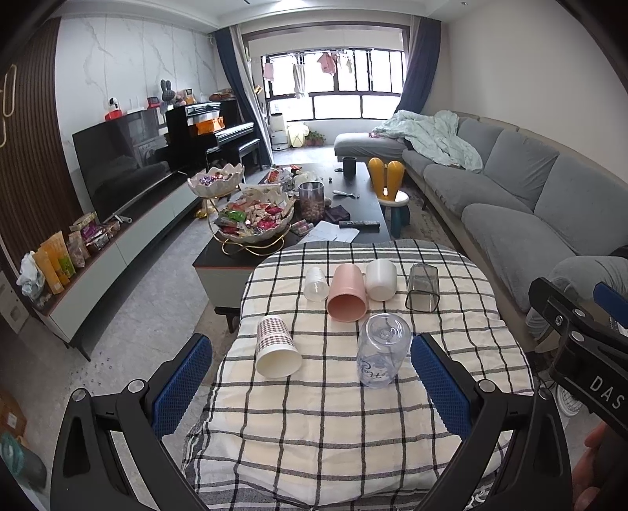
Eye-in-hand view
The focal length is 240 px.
Question: Starting above the white cup seen at (380, 279), does the gripper need to move right in the image to reach the TV?
Answer: no

Question: In 'the white cup seen at (380, 279) is ___ the camera than the TV', which phrase, closer to or farther from, would make the sentence wrong?
Answer: farther from

Question: If a function returns true when its first argument is farther from the camera, does `check(the white cup seen at (380, 279), the TV)` return true?
Answer: no

Question: If the pink cup seen at (347, 302) and the TV traded places, would the TV end up to the right or left of the pink cup seen at (347, 302)?
Answer: right

Question: Scanning the picture left to right like English text, which would you reach first, the white cup seen at (380, 279) or the patterned paper cup seen at (280, 359)?
Answer: the patterned paper cup

Question: In OpenGL-style texture coordinates with v = 0 at the bottom of the image, which has the smaller v, the pink cup seen at (347, 302) or the TV?
Answer: the pink cup

